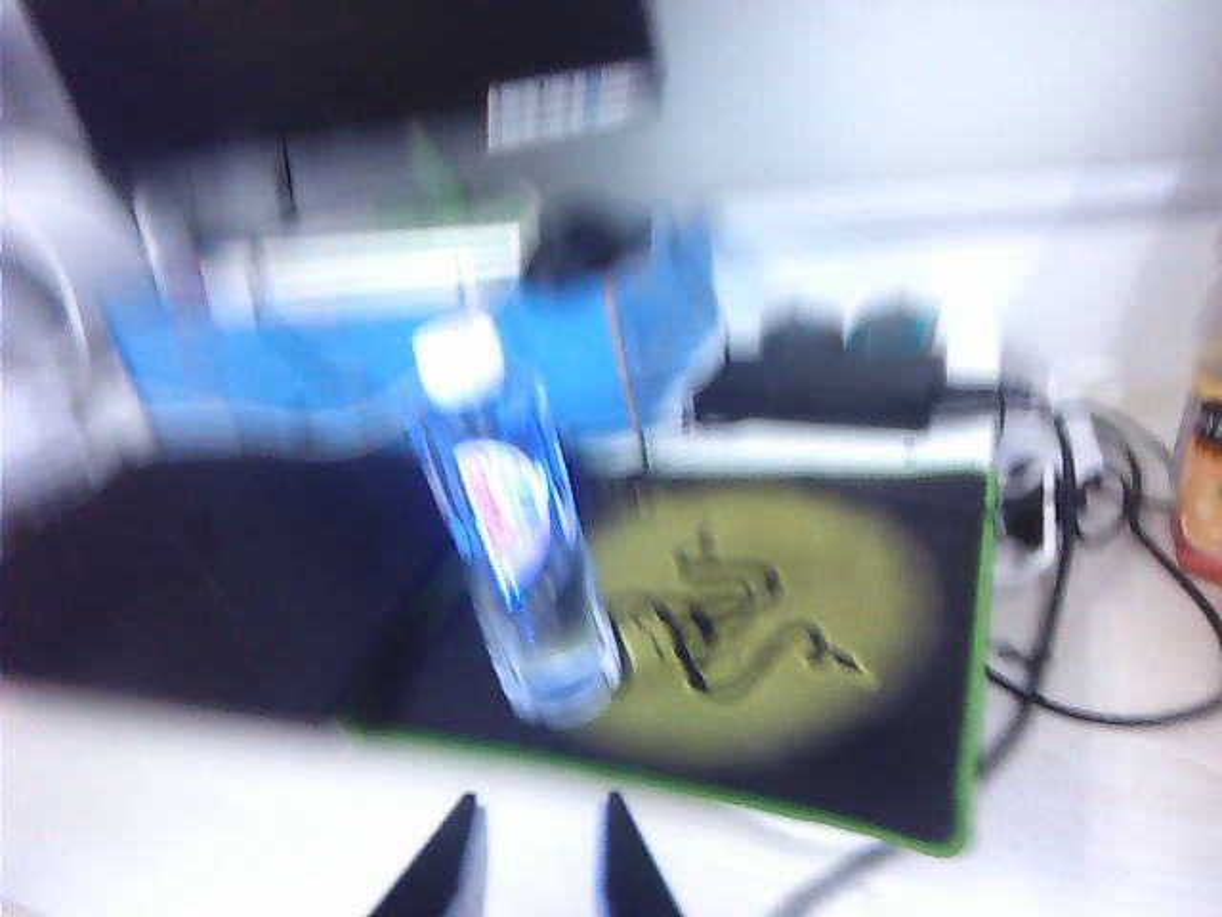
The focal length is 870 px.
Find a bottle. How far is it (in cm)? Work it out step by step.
Position in the image: (485, 440)
Edge pixels: (453, 538), (571, 501)
Span in pixels = sqrt((571 - 453)^2 + (538 - 501)^2) = 124 px
Real span: about 5.0 cm
Distance = focal length * real span / span in pixels = 870 * 5.0 / 124 = 35.1 cm
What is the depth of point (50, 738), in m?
0.52
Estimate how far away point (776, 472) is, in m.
0.53
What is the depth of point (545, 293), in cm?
57.1
